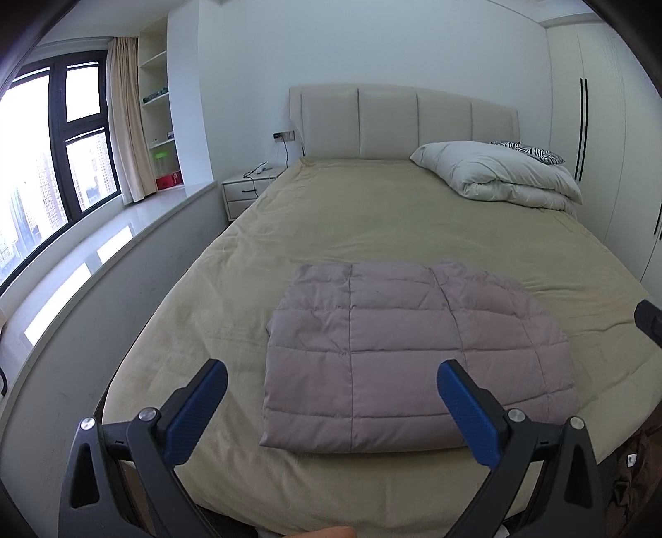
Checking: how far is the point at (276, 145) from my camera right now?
197.8 cm
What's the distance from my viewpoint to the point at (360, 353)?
30.5 cm
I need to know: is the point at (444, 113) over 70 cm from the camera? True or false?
True
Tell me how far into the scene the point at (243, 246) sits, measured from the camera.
70.7 cm
